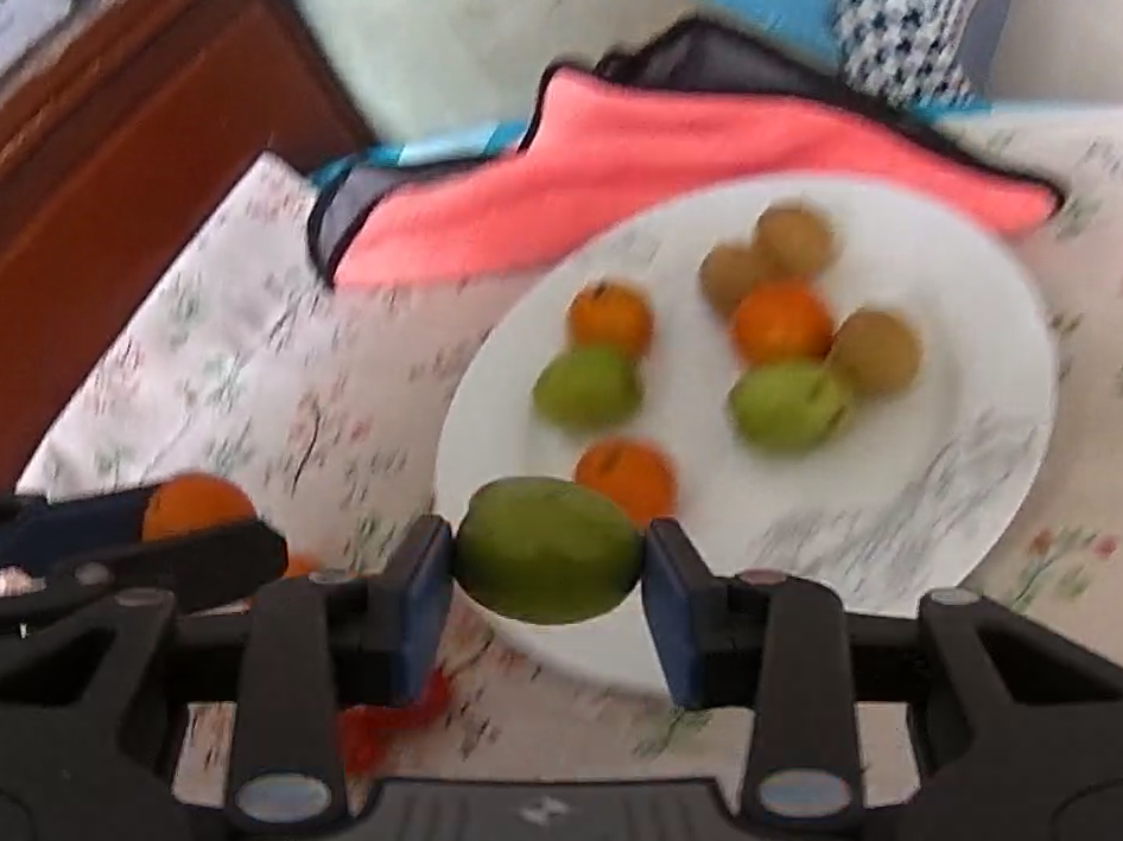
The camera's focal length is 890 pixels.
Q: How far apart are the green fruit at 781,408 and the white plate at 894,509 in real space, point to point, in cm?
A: 4.4
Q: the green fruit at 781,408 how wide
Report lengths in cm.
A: 3.6
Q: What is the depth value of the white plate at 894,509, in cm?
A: 22.8
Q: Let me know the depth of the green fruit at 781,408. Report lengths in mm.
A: 246
